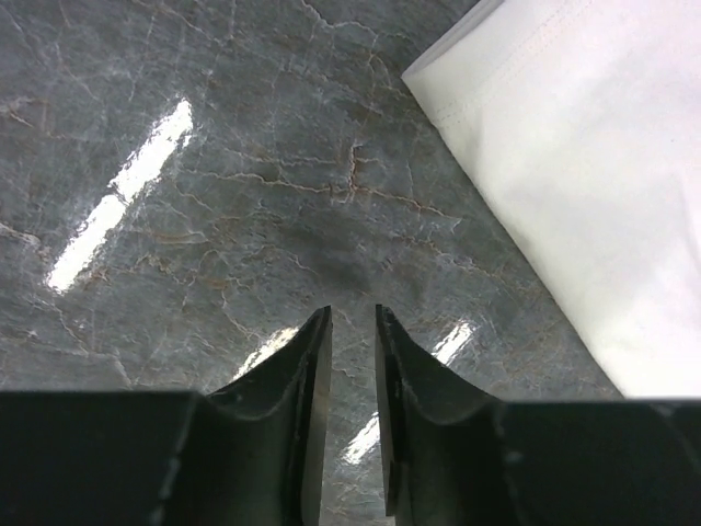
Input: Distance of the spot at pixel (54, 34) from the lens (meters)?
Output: 0.12 m
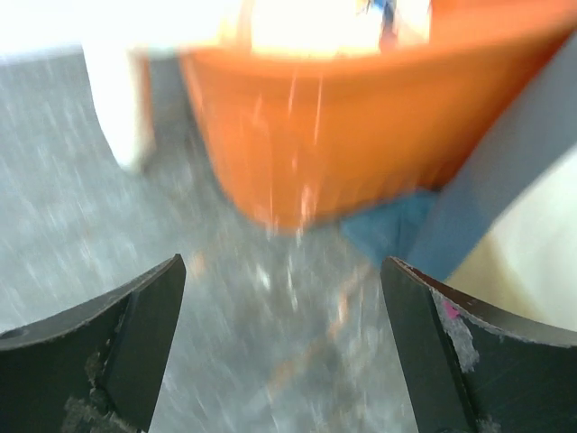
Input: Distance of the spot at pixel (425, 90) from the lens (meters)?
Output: 0.17 m
